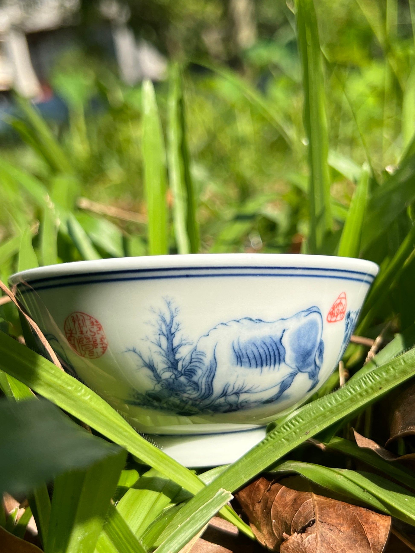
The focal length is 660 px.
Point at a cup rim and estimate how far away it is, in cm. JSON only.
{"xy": [199, 264], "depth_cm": 14.9}
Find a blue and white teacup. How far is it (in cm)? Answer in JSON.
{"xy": [201, 339], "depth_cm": 15.6}
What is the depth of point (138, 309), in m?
0.154
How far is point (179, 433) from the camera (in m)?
0.177
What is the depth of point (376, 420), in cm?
19.9
